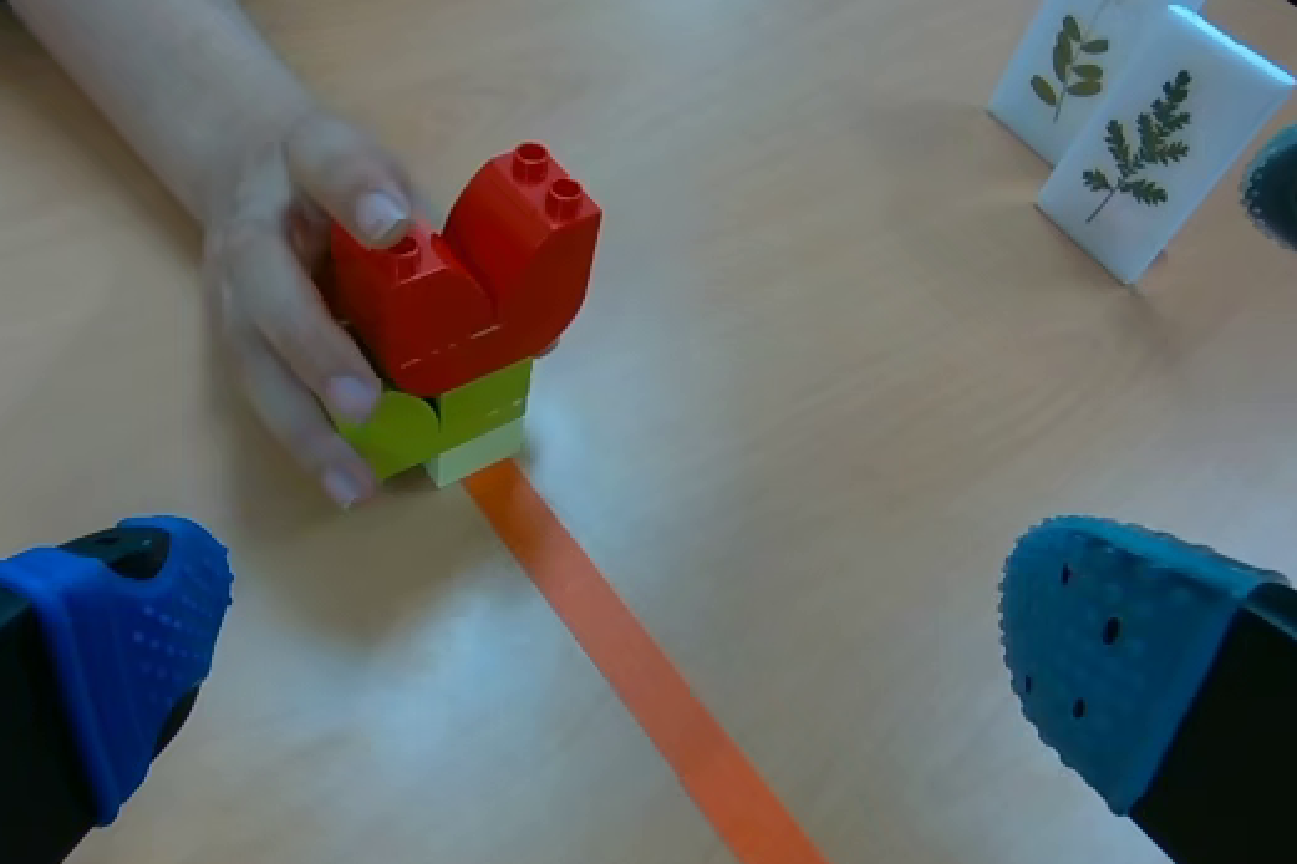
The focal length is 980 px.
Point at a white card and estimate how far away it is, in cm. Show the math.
Pixel: (1196, 93)
Edge pixels: (1105, 98), (1214, 185)
Apparent span = √((1214 − 1105)² + (185 − 98)²) = 139 px
True span ≈ 5.1 cm
Distance from the camera = focal length × true span ÷ apparent span = 980 × 5.1 ÷ 139 = 36.0 cm
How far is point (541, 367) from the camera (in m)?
0.33
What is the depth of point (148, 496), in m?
0.29
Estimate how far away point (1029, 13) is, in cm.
47.5
